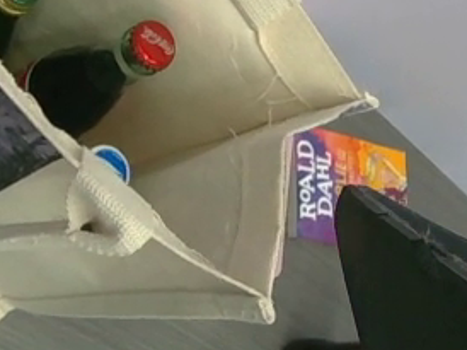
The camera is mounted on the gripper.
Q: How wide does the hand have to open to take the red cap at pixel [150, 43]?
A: 2.7cm.
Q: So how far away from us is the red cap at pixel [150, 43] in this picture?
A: 35.2cm.
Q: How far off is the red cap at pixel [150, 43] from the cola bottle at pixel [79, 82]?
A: 6.3cm.
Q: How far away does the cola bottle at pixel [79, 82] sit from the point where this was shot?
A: 39.4cm.
